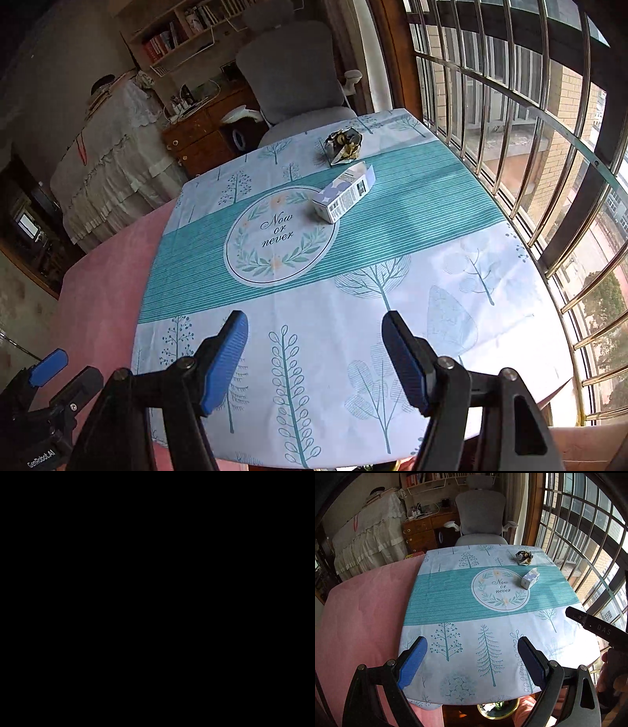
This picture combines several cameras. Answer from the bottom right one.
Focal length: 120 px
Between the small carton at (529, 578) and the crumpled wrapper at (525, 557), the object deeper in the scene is the crumpled wrapper.
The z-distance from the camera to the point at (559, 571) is 45.9 centimeters.
